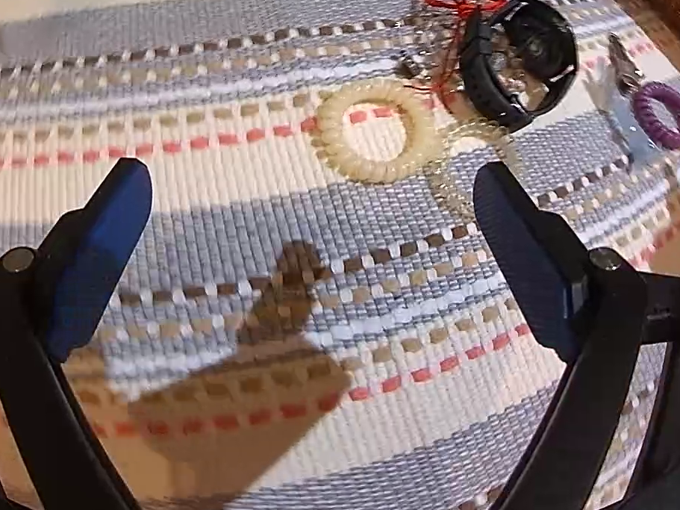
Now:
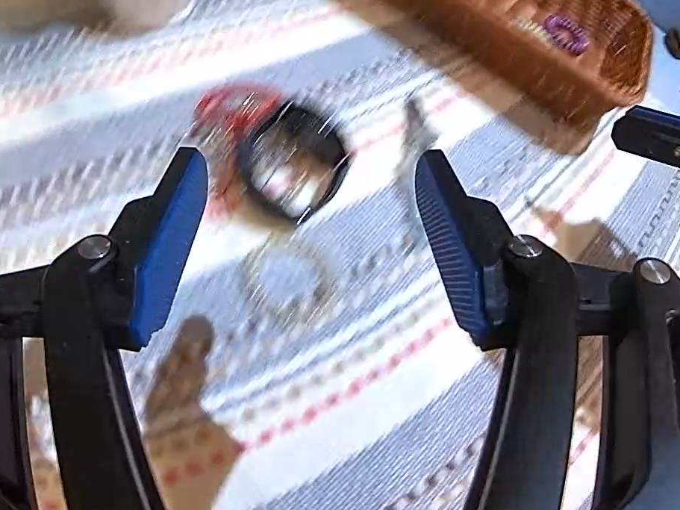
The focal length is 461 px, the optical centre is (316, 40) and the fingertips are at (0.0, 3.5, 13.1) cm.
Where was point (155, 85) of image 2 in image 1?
out of view
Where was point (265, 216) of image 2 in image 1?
[477, 118]
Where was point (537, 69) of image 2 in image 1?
out of view
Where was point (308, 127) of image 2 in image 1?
[539, 29]
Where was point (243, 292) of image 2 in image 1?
[431, 201]
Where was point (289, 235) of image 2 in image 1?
[503, 141]
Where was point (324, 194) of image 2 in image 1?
[539, 105]
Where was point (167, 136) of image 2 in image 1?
[380, 18]
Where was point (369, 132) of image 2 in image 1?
[584, 54]
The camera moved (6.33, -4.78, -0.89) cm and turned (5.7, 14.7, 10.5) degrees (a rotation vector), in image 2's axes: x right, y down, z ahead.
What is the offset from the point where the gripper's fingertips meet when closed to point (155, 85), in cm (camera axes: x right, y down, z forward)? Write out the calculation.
Same point in image 1: out of view, so can't triangulate
Depth ≈ 30.4 cm
Right of the camera ≈ -11.1 cm
Down from the camera ≈ 3.1 cm
From the fingertips = (right, down, depth) - fingertips = (-11.1, 3.1, 30.4) - (0.0, 3.5, 13.1) = (-11.1, -0.4, 17.3) cm
Between the fingers? no
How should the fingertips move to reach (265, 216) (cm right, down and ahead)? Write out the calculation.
Same point in image 1: (477, 118)
Lens distortion: too large to triangulate
Depth ≈ 24.9 cm
Right of the camera ≈ -2.9 cm
Down from the camera ≈ 10.1 cm
From the fingertips = (right, down, depth) - fingertips = (-2.9, 10.1, 24.9) - (0.0, 3.5, 13.1) = (-2.9, 6.6, 11.8) cm
Between the fingers? no
